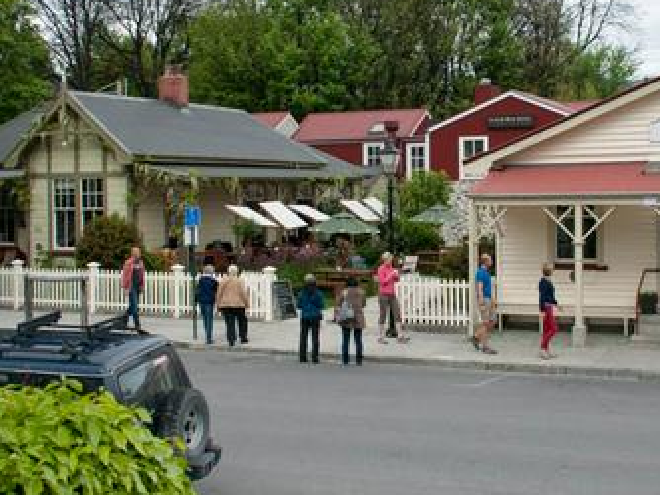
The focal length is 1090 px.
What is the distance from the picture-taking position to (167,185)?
30380 mm

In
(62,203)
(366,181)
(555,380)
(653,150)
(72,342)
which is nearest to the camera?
(72,342)

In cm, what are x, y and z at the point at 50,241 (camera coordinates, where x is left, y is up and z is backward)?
(791, 18, -3130)

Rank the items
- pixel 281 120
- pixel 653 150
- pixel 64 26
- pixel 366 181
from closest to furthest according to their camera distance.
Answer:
pixel 653 150, pixel 366 181, pixel 281 120, pixel 64 26

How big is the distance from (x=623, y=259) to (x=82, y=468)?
699 inches

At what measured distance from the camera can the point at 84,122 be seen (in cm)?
3029

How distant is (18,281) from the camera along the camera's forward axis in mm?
26847

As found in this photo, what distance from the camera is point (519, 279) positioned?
21.9 m

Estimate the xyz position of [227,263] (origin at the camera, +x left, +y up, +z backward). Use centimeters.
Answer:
(281, -43, -3023)

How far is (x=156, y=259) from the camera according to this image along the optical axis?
90.8 ft

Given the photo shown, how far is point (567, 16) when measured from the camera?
2795 inches

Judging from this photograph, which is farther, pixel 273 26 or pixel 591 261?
pixel 273 26

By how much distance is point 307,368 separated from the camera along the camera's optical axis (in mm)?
18459

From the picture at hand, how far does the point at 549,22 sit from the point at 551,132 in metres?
50.6

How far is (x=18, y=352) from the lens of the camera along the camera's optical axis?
935 centimetres

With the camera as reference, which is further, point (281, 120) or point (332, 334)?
point (281, 120)

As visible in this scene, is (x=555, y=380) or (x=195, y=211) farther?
(x=195, y=211)

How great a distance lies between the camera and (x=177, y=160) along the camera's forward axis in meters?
30.8

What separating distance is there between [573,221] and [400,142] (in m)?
29.2

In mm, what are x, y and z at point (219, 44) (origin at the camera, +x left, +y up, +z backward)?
(6334, 11666, -62570)

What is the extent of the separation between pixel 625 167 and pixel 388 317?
5.52m

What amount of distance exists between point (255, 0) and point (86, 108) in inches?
1401

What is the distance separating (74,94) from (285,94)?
31.6m
